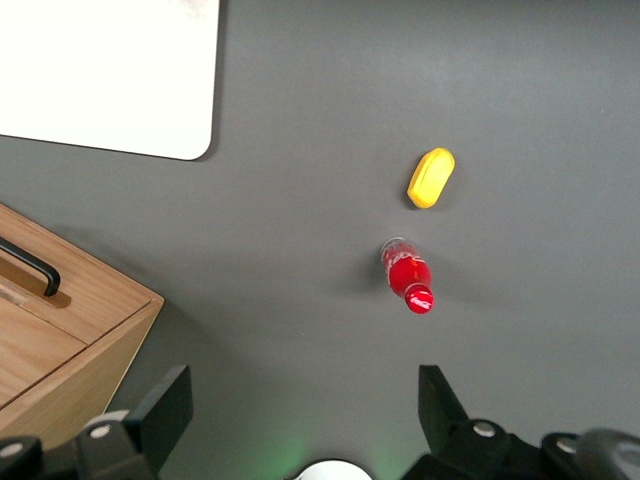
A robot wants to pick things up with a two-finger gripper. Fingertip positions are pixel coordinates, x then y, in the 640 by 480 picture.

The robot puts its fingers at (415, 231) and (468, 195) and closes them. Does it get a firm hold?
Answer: No

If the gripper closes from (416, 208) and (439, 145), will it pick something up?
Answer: Yes

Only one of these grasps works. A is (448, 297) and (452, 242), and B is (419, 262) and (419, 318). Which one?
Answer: B

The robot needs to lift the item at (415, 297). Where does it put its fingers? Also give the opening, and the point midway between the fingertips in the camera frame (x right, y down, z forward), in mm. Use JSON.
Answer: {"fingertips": [[394, 301], [435, 280]], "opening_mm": 49, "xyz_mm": [98, 55, 421]}

